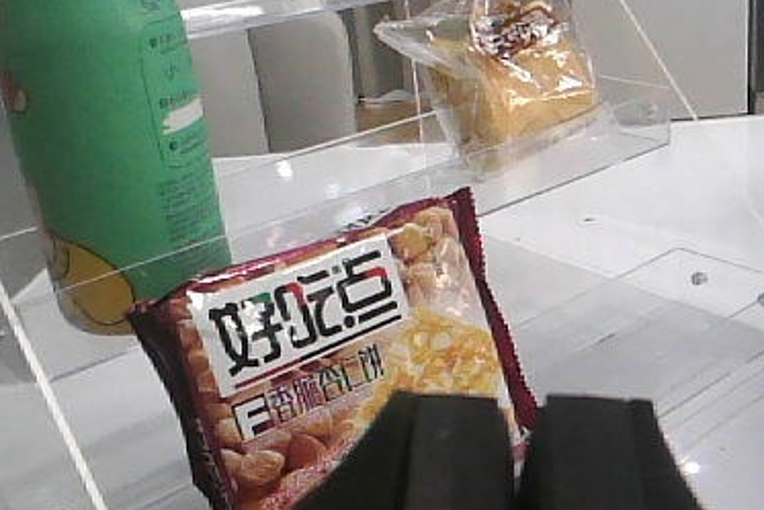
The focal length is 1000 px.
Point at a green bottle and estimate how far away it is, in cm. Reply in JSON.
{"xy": [89, 80], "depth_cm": 34.1}
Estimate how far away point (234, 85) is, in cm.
157.8
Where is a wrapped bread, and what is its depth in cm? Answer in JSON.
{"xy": [504, 72], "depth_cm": 48.7}
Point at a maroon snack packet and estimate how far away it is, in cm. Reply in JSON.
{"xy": [349, 357], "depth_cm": 37.1}
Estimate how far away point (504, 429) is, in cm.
10.8
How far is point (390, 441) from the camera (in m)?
0.103
